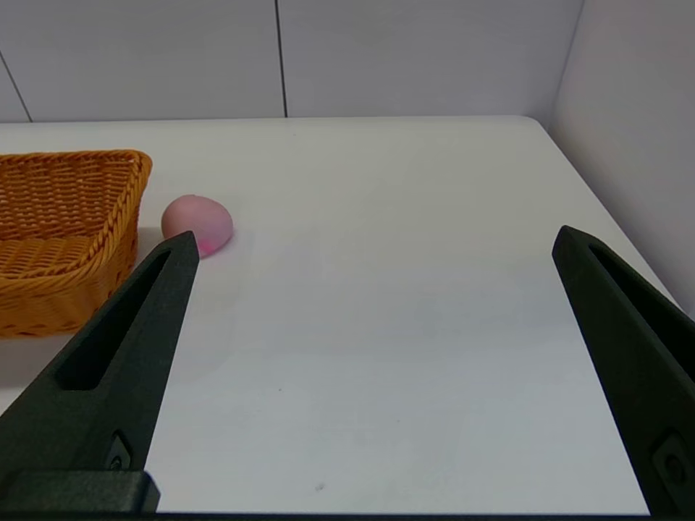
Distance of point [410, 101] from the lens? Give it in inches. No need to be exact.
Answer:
~26 inches
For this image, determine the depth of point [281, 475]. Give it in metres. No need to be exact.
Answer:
~0.27 metres
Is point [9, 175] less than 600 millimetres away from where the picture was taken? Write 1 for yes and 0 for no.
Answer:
1
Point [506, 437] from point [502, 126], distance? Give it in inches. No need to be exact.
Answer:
~19 inches
